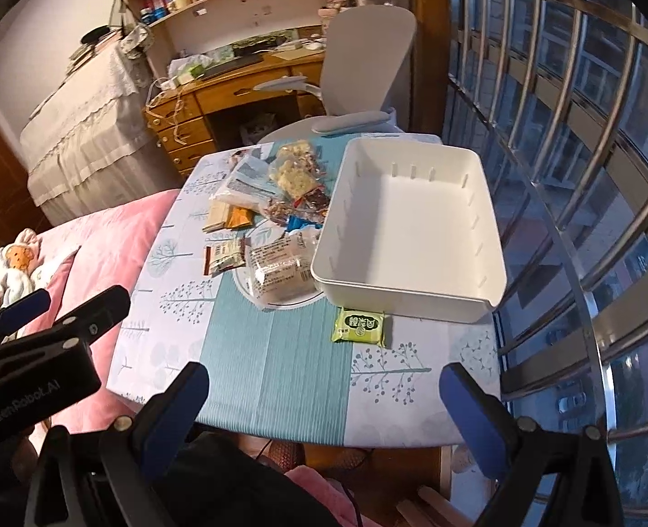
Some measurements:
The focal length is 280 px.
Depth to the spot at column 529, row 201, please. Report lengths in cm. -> 45.1 centimeters
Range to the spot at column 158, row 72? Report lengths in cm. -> 115.3 centimeters
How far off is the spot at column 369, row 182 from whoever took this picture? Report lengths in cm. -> 54.3 centimeters
